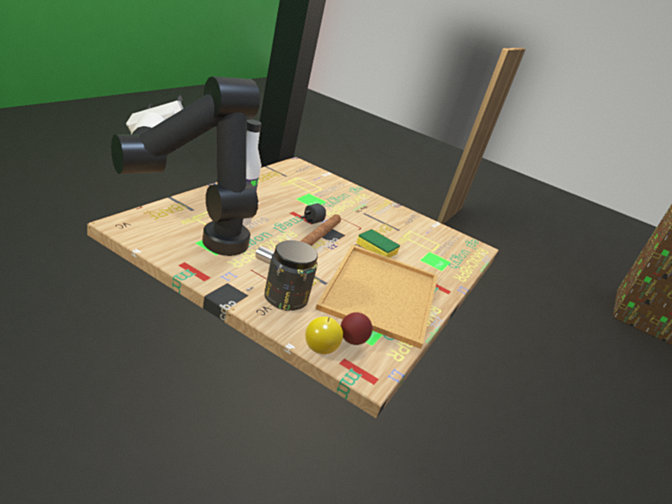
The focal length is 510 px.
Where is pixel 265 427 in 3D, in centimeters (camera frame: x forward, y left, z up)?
(174.1, 24.2, -59.8)

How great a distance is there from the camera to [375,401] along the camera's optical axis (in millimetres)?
786

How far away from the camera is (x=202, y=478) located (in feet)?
5.015

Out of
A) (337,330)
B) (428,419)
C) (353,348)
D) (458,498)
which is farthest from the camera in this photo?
(428,419)

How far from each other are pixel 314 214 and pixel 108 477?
38.64 inches

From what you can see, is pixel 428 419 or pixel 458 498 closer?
pixel 458 498

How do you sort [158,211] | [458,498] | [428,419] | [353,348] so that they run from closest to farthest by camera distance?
1. [353,348]
2. [158,211]
3. [458,498]
4. [428,419]

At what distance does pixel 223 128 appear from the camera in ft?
3.117

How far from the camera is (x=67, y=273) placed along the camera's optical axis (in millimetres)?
2176

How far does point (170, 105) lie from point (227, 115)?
0.234m

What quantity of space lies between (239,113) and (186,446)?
113.0cm

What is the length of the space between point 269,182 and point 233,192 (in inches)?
16.03

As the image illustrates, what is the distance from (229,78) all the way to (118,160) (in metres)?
0.257

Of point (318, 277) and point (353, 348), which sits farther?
point (318, 277)

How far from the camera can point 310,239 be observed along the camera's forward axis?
1121 millimetres

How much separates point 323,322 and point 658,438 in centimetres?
205.2

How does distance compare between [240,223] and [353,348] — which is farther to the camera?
[240,223]

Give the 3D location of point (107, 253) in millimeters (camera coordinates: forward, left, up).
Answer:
(2363, 1057, -6)

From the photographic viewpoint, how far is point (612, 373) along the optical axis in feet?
8.213

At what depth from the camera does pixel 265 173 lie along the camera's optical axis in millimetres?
1433

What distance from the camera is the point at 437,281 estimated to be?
114.4cm

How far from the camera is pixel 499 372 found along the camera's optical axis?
2298 mm

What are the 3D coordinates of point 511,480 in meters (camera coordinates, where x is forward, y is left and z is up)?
(1.797, -0.617, -0.804)
